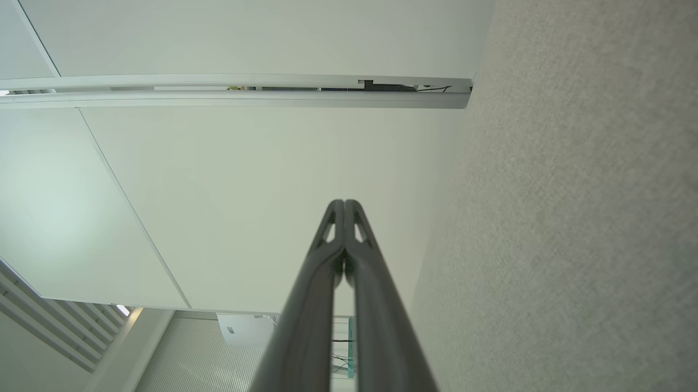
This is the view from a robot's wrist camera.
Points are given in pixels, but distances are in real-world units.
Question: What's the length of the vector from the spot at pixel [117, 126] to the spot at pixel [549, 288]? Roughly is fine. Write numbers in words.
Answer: One hundred centimetres

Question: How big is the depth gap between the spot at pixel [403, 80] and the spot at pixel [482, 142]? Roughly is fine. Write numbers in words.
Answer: Thirty-two centimetres

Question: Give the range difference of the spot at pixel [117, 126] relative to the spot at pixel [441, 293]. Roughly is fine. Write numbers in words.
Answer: Thirty-two centimetres

